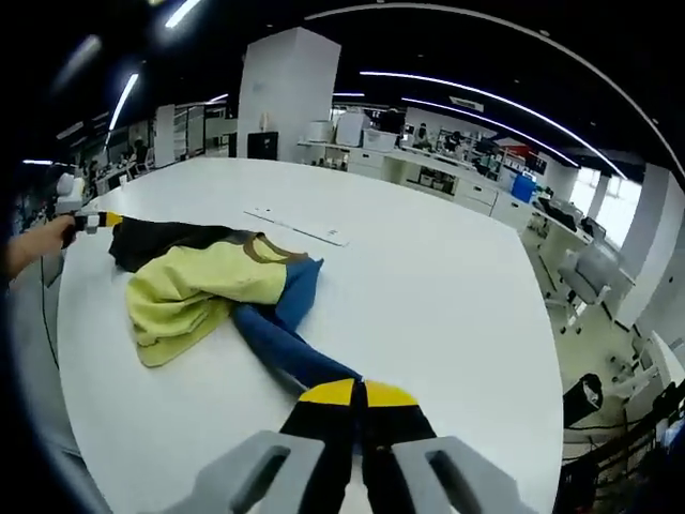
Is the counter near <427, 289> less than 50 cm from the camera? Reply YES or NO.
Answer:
YES
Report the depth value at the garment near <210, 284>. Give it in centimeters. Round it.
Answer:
22 cm
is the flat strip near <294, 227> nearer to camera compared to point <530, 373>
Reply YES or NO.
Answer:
NO
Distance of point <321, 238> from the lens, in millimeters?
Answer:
440 mm
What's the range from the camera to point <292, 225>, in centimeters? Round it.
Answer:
47 cm
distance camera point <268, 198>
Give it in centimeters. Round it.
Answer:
59 cm
